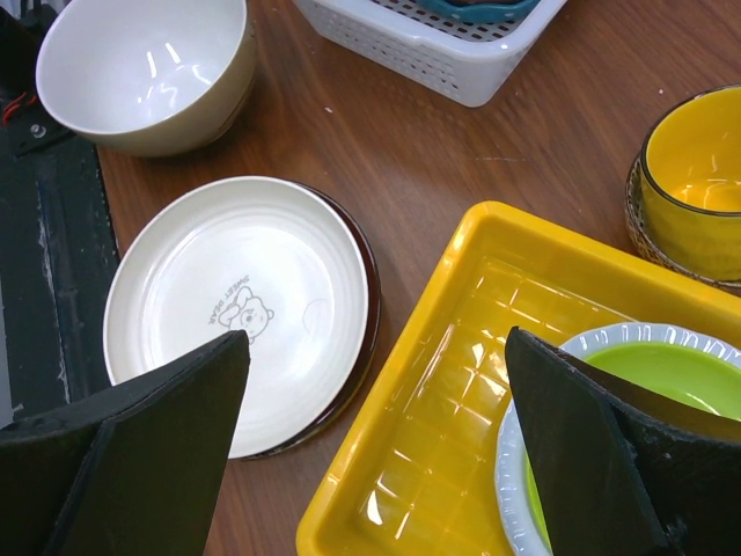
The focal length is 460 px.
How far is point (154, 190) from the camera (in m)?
0.423
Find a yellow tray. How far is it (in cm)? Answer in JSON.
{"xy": [408, 485], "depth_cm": 30.7}
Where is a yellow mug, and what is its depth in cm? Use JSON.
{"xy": [690, 153], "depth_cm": 28.5}
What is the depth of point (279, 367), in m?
0.316
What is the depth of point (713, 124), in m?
0.267
